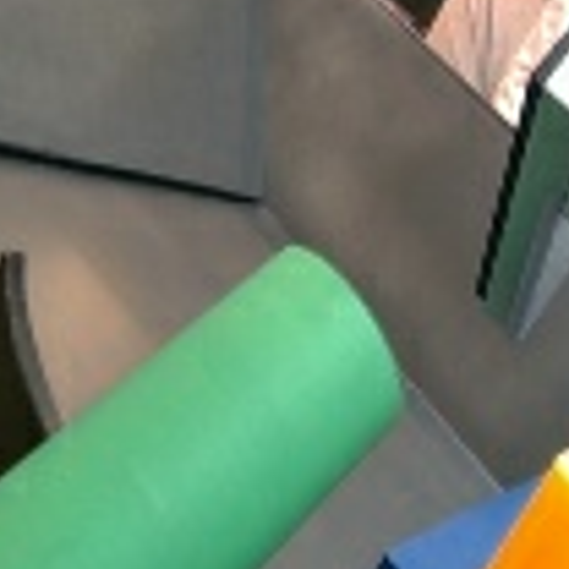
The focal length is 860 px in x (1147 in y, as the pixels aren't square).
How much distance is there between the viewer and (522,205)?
4.65 inches

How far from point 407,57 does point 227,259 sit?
0.19 m

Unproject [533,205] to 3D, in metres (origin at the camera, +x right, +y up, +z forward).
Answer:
(0.034, 0.008, 0.117)

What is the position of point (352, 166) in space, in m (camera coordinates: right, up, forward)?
(0.051, 0.066, 0.632)

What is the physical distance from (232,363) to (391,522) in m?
0.27

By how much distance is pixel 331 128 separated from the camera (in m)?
0.64

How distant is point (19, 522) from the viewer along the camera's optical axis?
0.16 meters

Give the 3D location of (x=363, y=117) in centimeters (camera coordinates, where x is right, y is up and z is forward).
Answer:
(5.9, 9.3, 63.3)

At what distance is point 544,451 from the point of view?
0.56m

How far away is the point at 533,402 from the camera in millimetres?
566

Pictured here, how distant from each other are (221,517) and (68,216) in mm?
285

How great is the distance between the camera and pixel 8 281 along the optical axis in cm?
20.5

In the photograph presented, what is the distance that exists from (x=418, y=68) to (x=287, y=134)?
10.7 cm

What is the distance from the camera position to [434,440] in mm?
548

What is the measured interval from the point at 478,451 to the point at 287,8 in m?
0.29

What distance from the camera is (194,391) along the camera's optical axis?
17.8 centimetres

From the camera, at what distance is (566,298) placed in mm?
569
